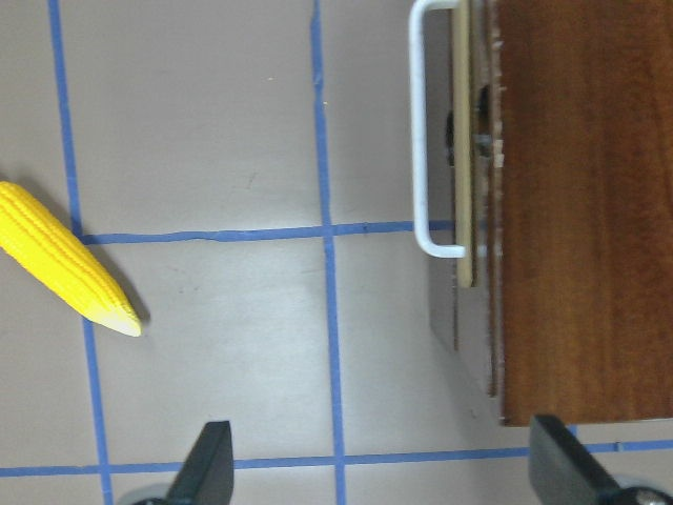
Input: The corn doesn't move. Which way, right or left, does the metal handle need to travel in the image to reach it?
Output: Left
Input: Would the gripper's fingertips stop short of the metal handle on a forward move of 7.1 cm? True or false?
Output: True
